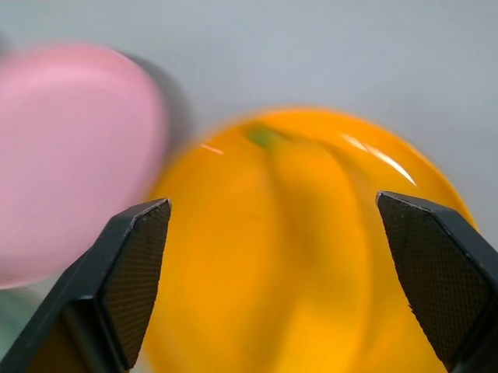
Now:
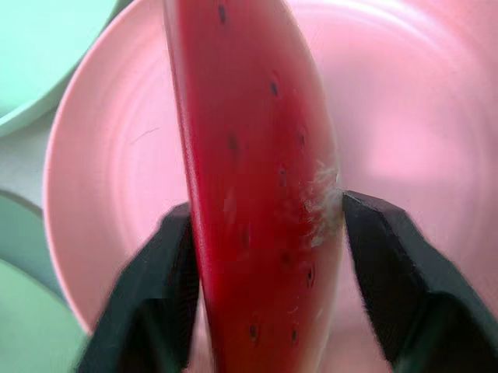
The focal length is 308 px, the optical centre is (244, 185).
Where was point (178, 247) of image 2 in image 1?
on the gripper
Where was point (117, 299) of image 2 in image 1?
on the gripper
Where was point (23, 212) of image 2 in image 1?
out of view
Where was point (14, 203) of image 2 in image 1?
out of view
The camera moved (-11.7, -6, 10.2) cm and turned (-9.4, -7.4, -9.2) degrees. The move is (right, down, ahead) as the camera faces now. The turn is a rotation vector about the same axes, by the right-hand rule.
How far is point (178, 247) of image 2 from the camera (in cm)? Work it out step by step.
Match in image 1: it moves with the camera, so can't triangulate
Depth ≈ 7.1 cm
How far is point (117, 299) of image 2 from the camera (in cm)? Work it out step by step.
Match in image 1: it moves with the camera, so can't triangulate
Depth ≈ 6.1 cm
